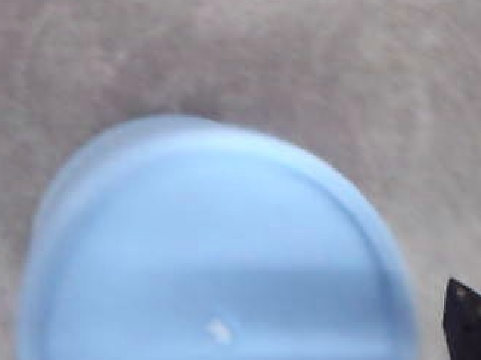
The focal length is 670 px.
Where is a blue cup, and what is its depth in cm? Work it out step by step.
Position in the image: (216, 325)
Endpoints: (21, 306), (410, 306)
Span in the image = 410 - 21 = 389 px
True span ≈ 5.7 cm
Depth = focal length * true span / span in the image = 670 * 5.7 / 389 = 9.8 cm
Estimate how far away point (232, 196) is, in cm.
9.6
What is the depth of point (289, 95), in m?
0.210
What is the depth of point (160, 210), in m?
0.095
